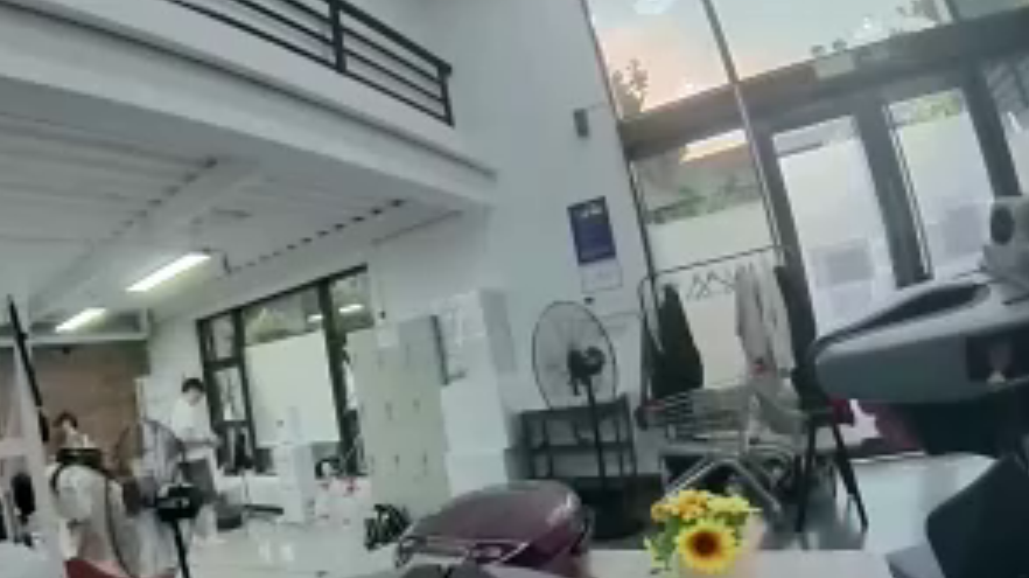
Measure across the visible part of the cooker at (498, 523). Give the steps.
True span ≈ 25.8 cm
Opposite edges: (424, 516), (584, 532)
Span in the image = √((584 − 424)² + (532 − 516)²) = 161 px
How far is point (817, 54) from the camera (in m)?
3.120
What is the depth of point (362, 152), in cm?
298.5
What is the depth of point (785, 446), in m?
2.808
